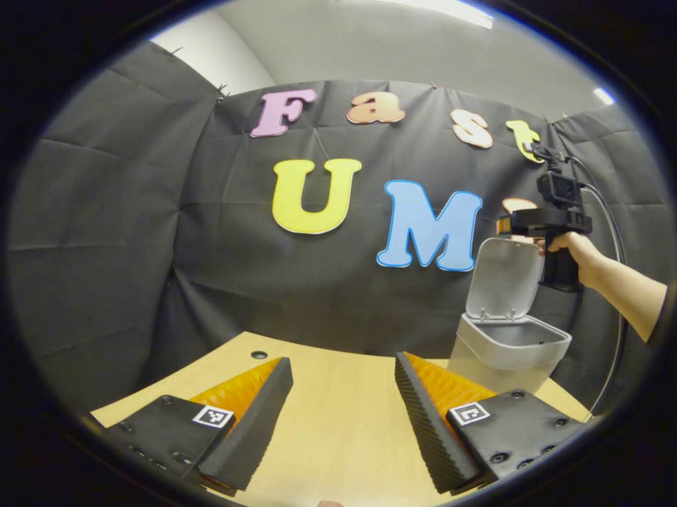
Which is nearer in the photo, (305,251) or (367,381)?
(367,381)

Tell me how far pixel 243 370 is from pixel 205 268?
1.657ft

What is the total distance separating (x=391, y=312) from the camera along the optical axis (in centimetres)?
74.6

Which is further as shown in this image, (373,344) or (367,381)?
(373,344)

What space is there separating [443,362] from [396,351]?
189 mm

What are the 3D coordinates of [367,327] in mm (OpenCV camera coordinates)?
(104, 299, 755)

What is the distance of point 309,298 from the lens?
77.7 centimetres

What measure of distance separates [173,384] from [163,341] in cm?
62.4

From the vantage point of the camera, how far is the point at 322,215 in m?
0.772

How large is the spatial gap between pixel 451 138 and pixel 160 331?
163.9 centimetres

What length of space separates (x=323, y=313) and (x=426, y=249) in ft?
1.441

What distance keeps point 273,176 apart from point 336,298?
0.573 metres

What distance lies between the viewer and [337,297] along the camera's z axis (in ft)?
2.511

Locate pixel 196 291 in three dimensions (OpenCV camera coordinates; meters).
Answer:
(-0.617, 0.181, 0.829)

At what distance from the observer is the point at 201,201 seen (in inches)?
32.71

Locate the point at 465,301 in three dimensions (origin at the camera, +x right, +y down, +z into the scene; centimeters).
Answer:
(46.4, 19.8, 71.8)

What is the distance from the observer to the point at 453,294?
72.0cm

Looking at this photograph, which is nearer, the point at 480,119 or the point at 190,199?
the point at 480,119

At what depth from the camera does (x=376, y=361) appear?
69.0 cm

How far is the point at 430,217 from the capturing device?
0.724 m

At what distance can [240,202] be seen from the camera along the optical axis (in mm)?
812
